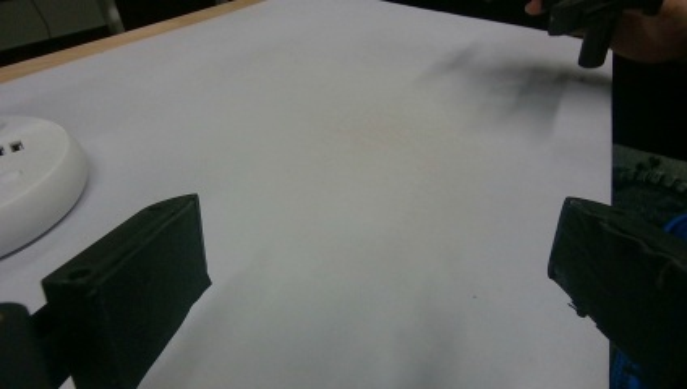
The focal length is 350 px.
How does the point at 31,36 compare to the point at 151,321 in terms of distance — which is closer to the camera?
the point at 151,321

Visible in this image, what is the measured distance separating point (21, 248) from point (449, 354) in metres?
0.223

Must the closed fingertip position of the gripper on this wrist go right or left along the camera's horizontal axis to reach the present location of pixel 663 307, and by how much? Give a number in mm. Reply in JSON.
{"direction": "right", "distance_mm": 46}

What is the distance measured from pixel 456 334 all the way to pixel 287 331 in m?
0.077

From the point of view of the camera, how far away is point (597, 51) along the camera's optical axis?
0.369 meters

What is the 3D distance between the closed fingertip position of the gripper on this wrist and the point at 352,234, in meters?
0.093

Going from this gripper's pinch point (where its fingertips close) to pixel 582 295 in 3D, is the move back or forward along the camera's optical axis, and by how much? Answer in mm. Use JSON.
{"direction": "back", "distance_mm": 34}

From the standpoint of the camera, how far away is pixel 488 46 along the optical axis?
18.25 inches

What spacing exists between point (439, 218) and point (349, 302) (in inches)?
3.27

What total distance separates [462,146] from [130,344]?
0.263 metres

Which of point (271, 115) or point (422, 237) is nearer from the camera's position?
point (422, 237)

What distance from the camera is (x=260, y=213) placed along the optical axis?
21.3cm

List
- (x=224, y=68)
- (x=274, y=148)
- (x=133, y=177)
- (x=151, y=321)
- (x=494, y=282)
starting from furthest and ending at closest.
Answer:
(x=224, y=68)
(x=274, y=148)
(x=133, y=177)
(x=494, y=282)
(x=151, y=321)

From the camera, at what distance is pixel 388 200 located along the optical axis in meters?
0.227

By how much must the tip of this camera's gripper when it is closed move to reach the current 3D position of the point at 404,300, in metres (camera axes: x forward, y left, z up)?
(0.060, -0.020, -0.046)

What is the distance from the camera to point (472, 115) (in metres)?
0.319

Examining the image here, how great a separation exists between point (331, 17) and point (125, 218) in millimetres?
443

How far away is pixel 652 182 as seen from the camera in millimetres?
312

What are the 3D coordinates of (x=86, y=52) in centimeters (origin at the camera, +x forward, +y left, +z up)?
(43.3, 31.8, 17.6)

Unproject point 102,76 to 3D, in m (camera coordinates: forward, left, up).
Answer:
(0.342, 0.235, 0.115)

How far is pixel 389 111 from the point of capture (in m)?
0.316

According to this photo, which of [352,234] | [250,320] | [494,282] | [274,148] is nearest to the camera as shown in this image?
[250,320]

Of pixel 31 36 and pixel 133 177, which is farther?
pixel 31 36

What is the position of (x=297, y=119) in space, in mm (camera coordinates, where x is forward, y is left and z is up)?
(298, 38, 64)

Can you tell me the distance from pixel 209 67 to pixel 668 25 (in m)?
0.457

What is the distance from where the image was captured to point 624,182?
322mm

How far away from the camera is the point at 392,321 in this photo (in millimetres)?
164
